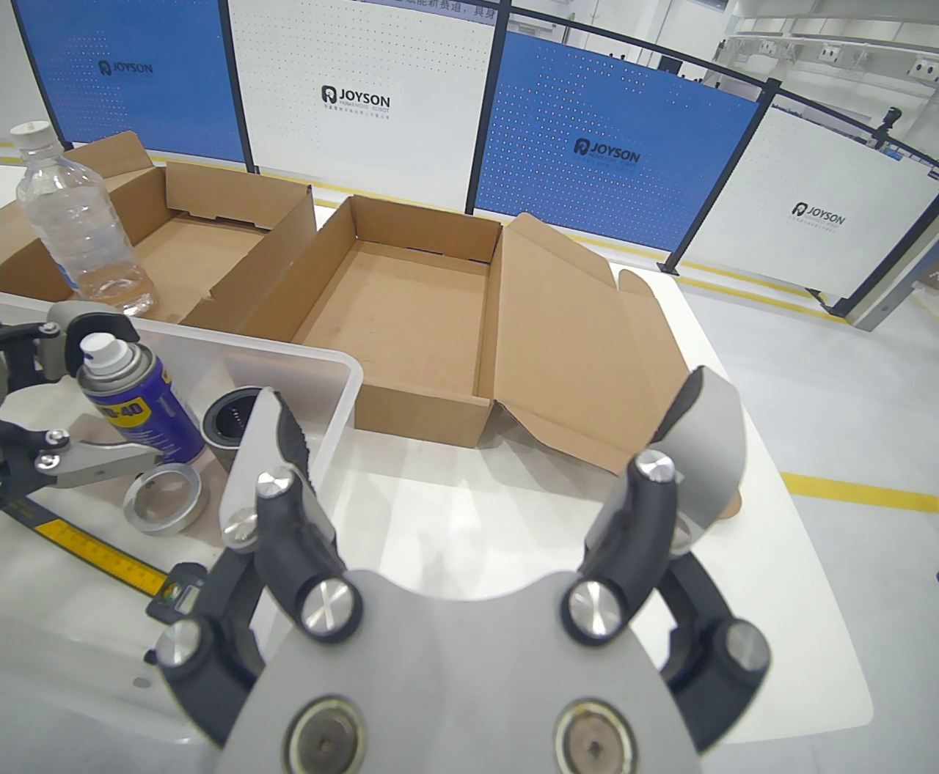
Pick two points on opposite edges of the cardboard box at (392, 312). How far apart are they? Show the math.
Actual size ~ 52.8 cm
Opposite edges: (220, 283), (684, 362)
Apparent size = sqrt((684 - 220)**2 + (362 - 283)**2) = 471 px
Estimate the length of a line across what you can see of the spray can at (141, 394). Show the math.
Actual size ~ 4.4 cm
Opposite edges: (110, 422), (167, 373)
Apparent size = sqrt((167 - 110)**2 + (422 - 373)**2) = 75 px
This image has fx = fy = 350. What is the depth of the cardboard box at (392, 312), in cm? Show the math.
Distance from the camera = focal length * actual size / apparent size = 350 * 52.8 / 471 = 39.2 cm
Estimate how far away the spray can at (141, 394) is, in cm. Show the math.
Distance from the camera = focal length * actual size / apparent size = 350 * 4.4 / 75 = 20.5 cm
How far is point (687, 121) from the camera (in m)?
1.834
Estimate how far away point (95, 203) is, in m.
0.273
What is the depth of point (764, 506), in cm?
32.3
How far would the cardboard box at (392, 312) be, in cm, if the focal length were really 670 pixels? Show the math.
Distance from the camera = focal length * actual size / apparent size = 670 * 52.8 / 471 = 75.1 cm
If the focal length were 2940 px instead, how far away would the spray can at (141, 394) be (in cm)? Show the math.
Distance from the camera = focal length * actual size / apparent size = 2940 * 4.4 / 75 = 172.5 cm
